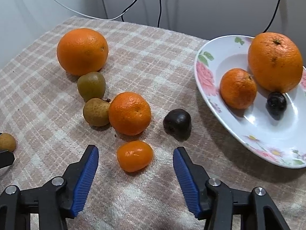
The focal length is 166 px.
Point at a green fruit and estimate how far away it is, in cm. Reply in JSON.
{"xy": [91, 86], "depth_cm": 16.8}
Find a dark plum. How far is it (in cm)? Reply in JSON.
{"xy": [177, 127], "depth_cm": 13.1}
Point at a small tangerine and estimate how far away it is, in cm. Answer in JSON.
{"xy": [135, 156], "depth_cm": 11.7}
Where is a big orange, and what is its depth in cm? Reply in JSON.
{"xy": [82, 51], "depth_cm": 17.7}
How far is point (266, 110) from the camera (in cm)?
13.3
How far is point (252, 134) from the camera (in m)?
0.110
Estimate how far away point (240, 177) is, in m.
0.107
